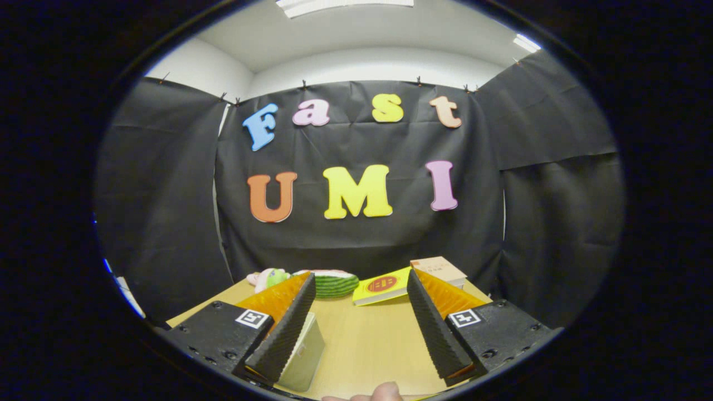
Is the tan book located at [439, 269] further back in the scene than the point at [386, 108]? (Y/N)
N
From where the camera sits, does the point at [256, 206] lie nearer than the green striped plush located at [333, 282]? (Y/N)
N
What distance is the yellow book located at [381, 286] from the camera at? Answer in a sentence.
From the viewpoint of this photo, the yellow book located at [381, 286] is 634 mm away.
Is it more than 2000 mm from the camera to the point at [330, 283]? (Y/N)
N
